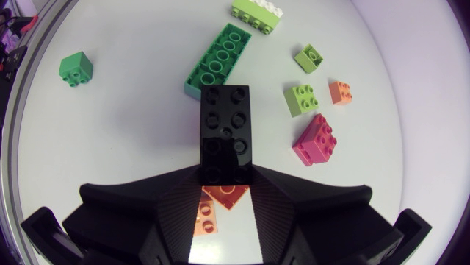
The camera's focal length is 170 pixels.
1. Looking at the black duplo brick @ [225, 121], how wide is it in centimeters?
3.2
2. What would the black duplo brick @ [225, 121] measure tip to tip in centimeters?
6.5
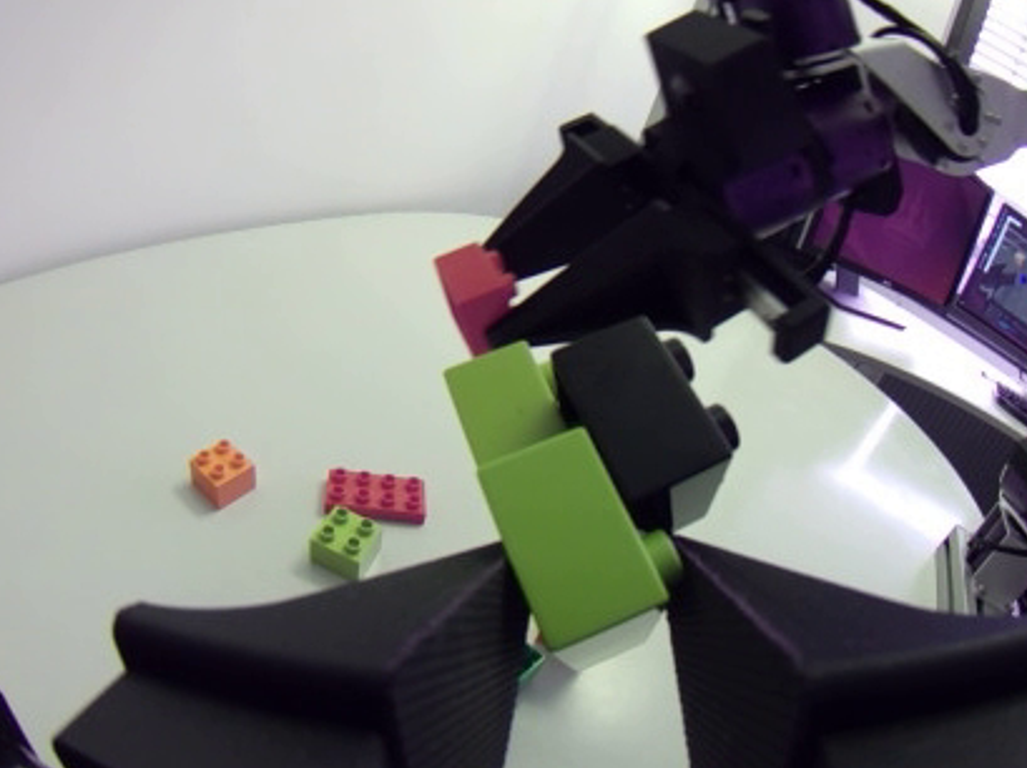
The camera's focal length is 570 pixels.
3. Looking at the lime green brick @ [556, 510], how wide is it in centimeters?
2.0
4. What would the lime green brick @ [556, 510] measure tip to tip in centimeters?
3.2
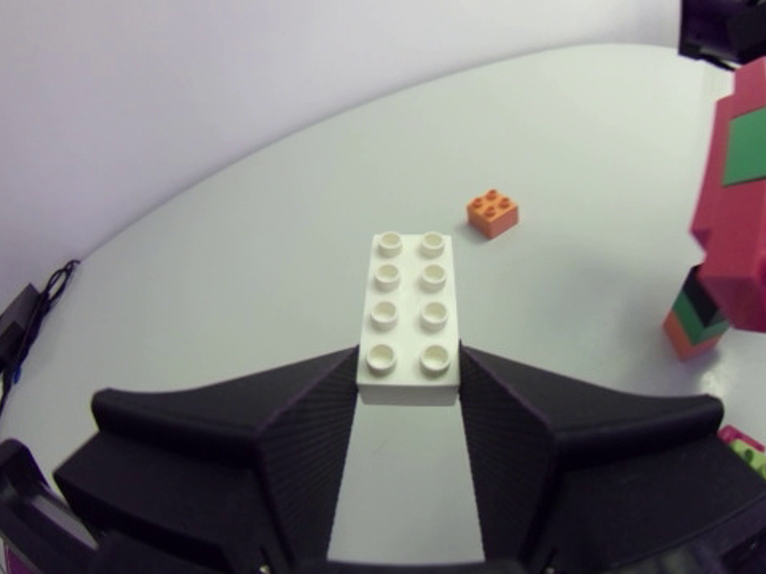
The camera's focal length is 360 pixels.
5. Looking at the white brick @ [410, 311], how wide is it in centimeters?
3.1
